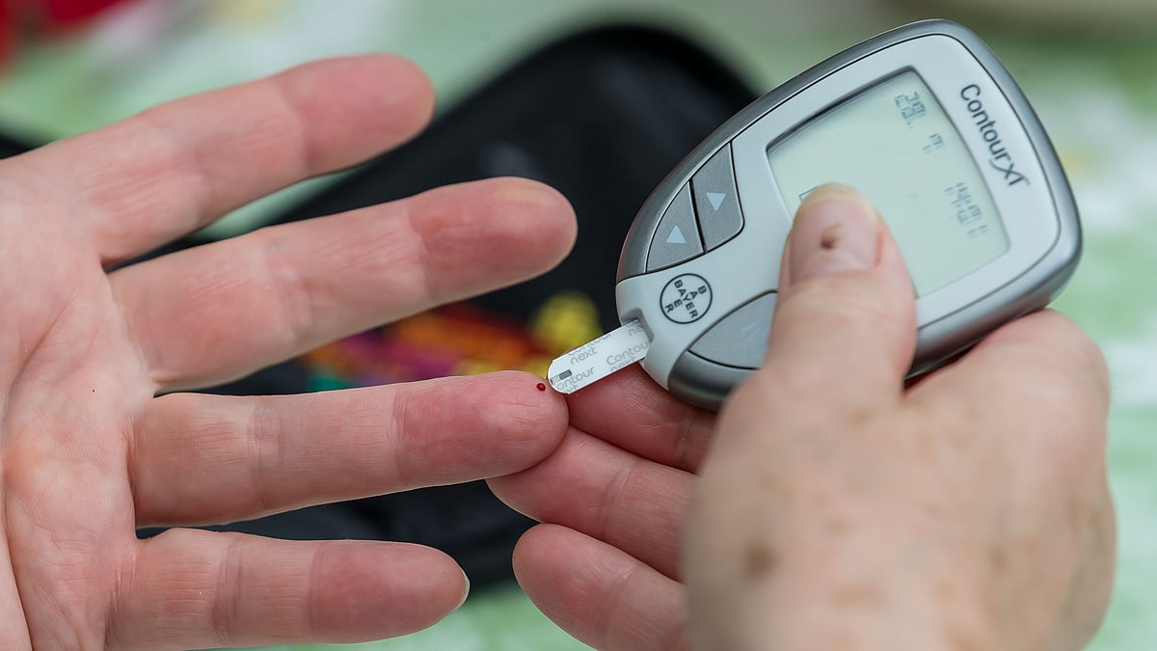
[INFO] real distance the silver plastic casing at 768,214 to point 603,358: 34 mm
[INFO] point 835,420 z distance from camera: 217 mm
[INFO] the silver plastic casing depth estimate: 262 mm
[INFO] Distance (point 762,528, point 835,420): 17 mm
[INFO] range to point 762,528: 214 mm
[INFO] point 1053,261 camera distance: 247 mm
